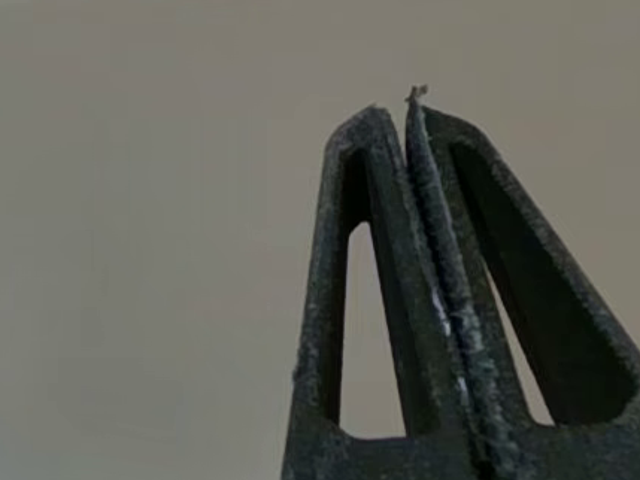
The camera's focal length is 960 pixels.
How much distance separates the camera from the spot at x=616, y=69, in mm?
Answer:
311 millimetres or so.
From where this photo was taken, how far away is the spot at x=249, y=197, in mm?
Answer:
362 millimetres.
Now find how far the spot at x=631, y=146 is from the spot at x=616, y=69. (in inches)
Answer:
Around 1.6 inches, point to point.
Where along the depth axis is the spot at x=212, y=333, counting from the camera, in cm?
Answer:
The depth is 41.5 centimetres.
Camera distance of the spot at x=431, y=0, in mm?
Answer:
Approximately 290 millimetres.
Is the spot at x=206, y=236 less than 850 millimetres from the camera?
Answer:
Yes
